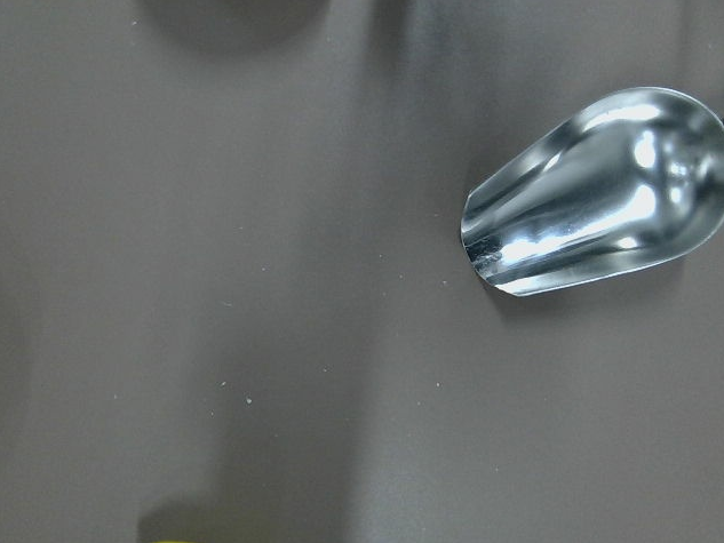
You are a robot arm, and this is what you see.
What is the depth value of pixel (72,322)?
A: 183.6 centimetres
B: 104.7 centimetres
C: 59.7 centimetres
D: 34.1 centimetres
D
As seen in the photo, which lies farther from the camera: pixel (621,144) or pixel (172,72)?
A: pixel (172,72)
B: pixel (621,144)
A
Along the viewing direction, how far away is pixel (391,466)?
A: 69.6 centimetres
B: 47.4 centimetres
C: 32.3 centimetres
C
Give the depth of pixel (80,82) relative to the camera.
A: 35.2 centimetres
B: 71.0 centimetres
C: 50.0 centimetres
A
Using depth, how far is pixel (72,322) from pixel (252,197)?
A: 6.8 centimetres
B: 14.1 centimetres
B
Checking: how far is pixel (252,197) from my camera right now?
A: 33.9 centimetres
B: 17.6 centimetres
A
